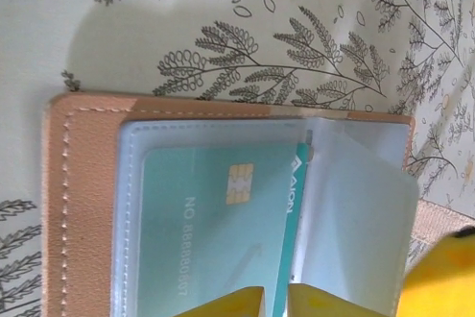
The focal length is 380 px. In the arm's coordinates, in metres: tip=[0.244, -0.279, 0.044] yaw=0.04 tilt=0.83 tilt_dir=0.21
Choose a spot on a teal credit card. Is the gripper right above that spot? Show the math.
Teal credit card: pixel (209, 224)
Spot straight below the gripper: (215, 266)
Offset right in the picture ≈ -0.001 m
Offset up in the picture ≈ 0.014 m
Picture right, in the arm's axes = (cos(yaw), sin(yaw)) = (cos(0.04), sin(0.04)) = (0.999, 0.040)
Picture up, in the arm's axes = (-sin(yaw), cos(yaw)) = (-0.040, 0.999)
Move = offset right * picture right + offset up * picture up = -0.001 * (0.999, 0.040) + 0.014 * (-0.040, 0.999) = (-0.002, 0.014) m
Goal = tip + move = (0.244, -0.279) + (-0.002, 0.014) = (0.242, -0.265) m
Distance to move = sqrt((-0.002)^2 + 0.014^2) = 0.014 m
Lined up (within 0.02 m)? 0.014 < 0.02, so yes
